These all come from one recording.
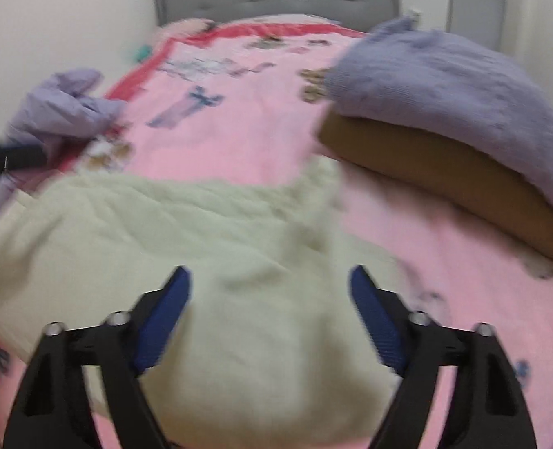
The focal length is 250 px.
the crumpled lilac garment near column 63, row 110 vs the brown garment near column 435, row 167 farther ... the crumpled lilac garment
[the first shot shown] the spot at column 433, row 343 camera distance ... 5.9 centimeters
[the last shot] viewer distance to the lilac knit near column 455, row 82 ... 20.5 centimeters
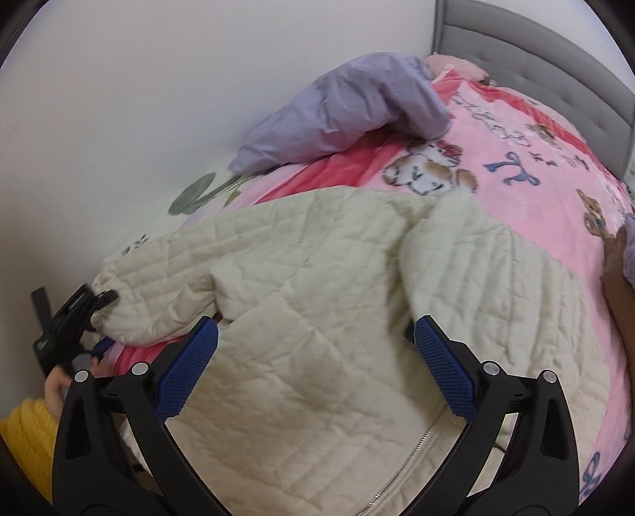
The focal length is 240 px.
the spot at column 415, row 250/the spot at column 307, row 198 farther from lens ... the spot at column 307, row 198
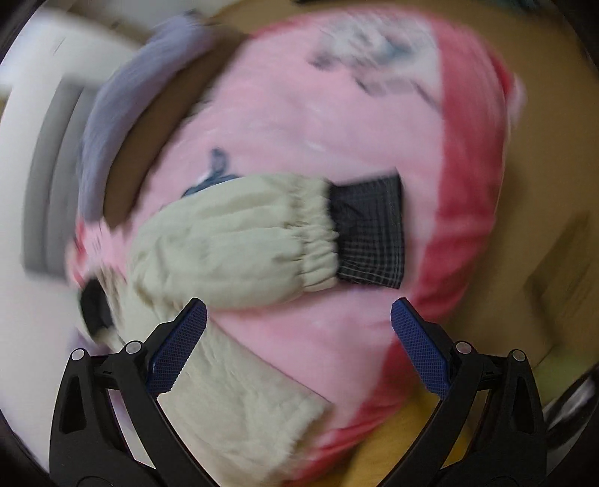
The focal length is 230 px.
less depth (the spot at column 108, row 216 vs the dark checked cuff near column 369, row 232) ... the dark checked cuff near column 369, row 232
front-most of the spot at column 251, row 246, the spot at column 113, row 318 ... the spot at column 251, row 246
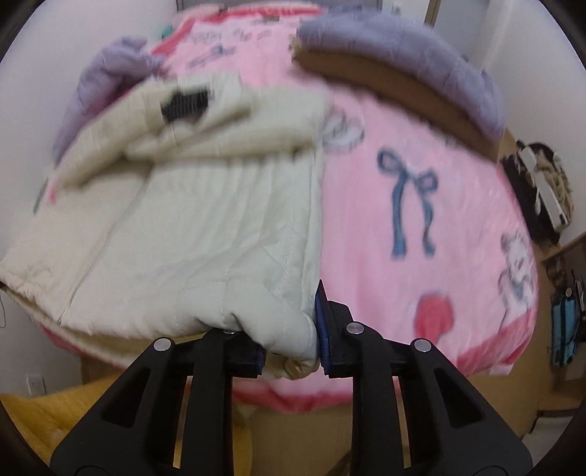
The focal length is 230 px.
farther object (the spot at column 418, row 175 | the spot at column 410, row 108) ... the spot at column 410, row 108
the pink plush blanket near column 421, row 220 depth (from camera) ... 30.6 centimeters
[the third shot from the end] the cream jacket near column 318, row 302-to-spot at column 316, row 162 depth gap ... 20.8 centimeters
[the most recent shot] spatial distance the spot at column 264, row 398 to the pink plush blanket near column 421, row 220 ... 33.3 centimeters
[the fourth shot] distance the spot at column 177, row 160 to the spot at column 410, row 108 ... 50.0 centimeters
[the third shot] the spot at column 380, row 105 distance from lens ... 17.3 centimeters
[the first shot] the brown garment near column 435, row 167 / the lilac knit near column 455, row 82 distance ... 11.2 centimeters
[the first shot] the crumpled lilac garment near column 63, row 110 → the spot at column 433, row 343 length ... 59.5 centimeters
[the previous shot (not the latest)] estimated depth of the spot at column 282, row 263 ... 17.4 centimeters
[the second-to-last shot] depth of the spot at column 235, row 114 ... 26.9 centimeters
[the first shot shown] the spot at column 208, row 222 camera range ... 21.3 centimeters
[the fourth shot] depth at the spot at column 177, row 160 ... 30.8 centimeters
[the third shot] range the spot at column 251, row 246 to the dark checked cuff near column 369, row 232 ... 9.4 centimeters
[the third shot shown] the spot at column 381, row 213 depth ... 16.6 centimeters
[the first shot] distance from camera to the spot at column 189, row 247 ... 19.7 centimeters
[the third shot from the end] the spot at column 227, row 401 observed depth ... 21.0 centimeters
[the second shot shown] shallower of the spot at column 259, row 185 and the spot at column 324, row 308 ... the spot at column 324, row 308
